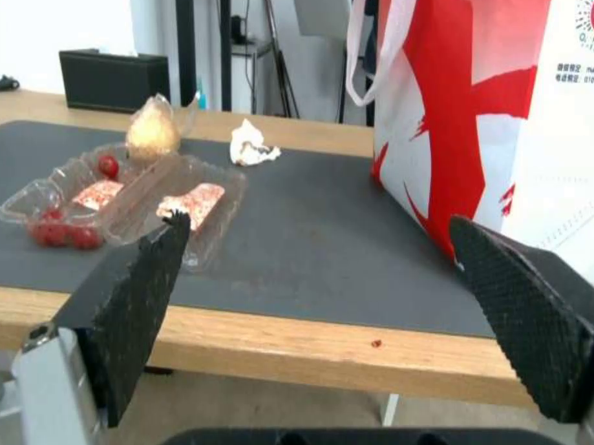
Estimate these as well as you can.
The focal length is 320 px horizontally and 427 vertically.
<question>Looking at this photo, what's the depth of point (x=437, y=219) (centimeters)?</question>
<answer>35.3</answer>
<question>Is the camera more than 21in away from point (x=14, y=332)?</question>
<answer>No</answer>
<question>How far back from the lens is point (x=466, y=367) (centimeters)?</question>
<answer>26.5</answer>
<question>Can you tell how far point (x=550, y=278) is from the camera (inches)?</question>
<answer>3.2</answer>
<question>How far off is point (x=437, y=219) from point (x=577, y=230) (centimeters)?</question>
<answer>12.9</answer>
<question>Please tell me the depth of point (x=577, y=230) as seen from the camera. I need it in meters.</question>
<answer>0.315</answer>
